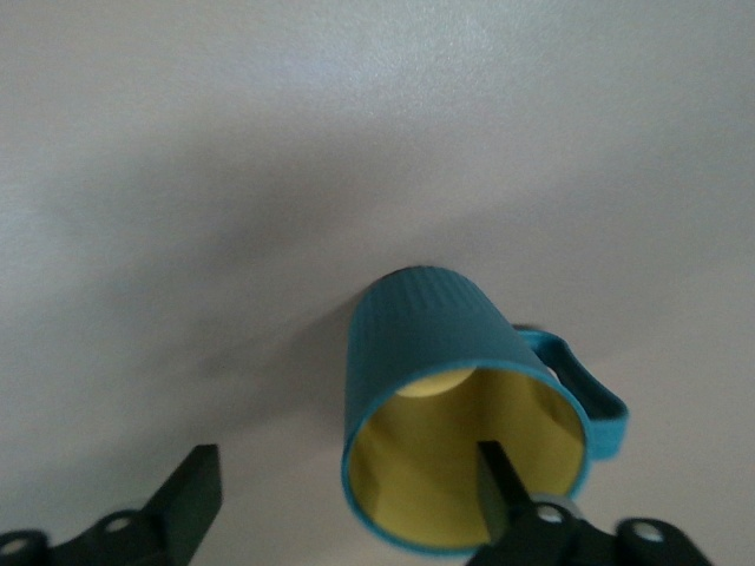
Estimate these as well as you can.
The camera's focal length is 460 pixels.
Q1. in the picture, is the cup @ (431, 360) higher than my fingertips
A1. yes

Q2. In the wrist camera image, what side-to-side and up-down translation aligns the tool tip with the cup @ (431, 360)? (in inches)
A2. right: 1.1, then up: 1.4

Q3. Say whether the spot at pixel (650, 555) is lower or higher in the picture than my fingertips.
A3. lower

